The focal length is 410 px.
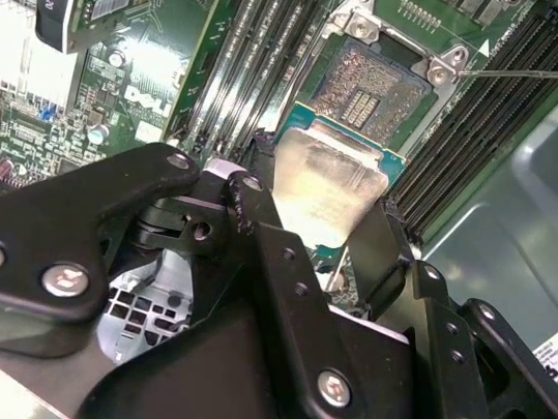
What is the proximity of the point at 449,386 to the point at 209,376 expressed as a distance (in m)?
0.044

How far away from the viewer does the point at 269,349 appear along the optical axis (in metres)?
0.069

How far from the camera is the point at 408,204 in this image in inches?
9.76

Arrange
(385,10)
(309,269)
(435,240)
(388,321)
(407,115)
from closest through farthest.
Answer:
(309,269), (388,321), (385,10), (407,115), (435,240)

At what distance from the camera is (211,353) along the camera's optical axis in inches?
2.59

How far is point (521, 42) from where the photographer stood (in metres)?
0.190

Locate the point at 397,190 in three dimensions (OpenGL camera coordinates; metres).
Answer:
(0.071, 0.011, -0.244)

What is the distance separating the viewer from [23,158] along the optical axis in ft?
0.799

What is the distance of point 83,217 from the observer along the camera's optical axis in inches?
2.89

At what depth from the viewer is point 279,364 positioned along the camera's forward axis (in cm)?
6.5

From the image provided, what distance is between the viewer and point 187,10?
19.4 centimetres

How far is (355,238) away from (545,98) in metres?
0.138

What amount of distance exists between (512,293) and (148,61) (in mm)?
212

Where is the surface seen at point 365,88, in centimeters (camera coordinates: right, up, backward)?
(4.4, 6.1, -20.7)

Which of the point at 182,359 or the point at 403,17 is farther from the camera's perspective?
the point at 403,17

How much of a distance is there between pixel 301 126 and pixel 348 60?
8.4 centimetres

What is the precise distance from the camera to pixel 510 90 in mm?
206

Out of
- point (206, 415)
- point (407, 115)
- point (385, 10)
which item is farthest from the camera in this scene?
point (407, 115)

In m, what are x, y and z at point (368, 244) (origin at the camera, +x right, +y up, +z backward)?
(0.031, -0.012, -0.142)

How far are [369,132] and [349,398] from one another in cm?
17.8

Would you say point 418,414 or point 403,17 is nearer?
point 418,414

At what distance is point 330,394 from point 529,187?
198 millimetres

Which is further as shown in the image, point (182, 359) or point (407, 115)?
point (407, 115)
